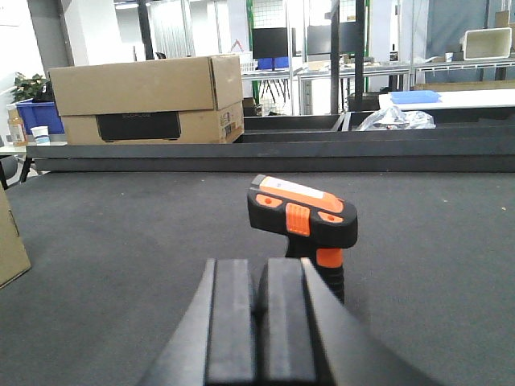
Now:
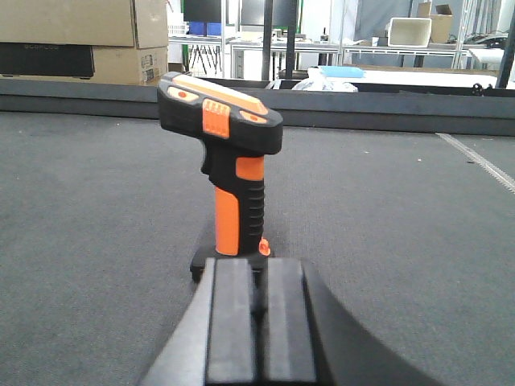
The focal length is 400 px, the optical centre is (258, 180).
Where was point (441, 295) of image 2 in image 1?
out of view
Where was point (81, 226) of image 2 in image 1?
[182, 293]
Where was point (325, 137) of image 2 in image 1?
[400, 184]
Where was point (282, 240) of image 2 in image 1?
[362, 310]
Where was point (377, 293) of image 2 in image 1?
[462, 372]
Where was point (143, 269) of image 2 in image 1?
hidden
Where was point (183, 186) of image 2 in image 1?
[266, 247]
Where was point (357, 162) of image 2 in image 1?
[436, 213]
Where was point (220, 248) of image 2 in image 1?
hidden
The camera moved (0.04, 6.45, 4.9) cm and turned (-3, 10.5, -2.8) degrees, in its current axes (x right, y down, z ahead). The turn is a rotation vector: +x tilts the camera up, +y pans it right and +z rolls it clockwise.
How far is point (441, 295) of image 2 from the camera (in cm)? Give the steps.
Match in image 1: out of view, so can't triangulate
Depth ≈ 37.3 cm
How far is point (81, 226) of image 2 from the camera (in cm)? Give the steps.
Match in image 1: (182, 293)
Lens distortion: small
Corrected for the turn = (182, 293) rotated by (3, -10.5, 2.8) degrees = (99, 270)
Disparity in y = 270 - 226 = 44 px
Pixels from centre = 270 - 180 = 90 px
Depth = (focal length * move down - pixels from centre * move ahead) / disparity = (400 * 6.45 - 90 * 4.9) / 44 = (2580 - 441) / 44 = 2139 / 44 = 48.6 cm
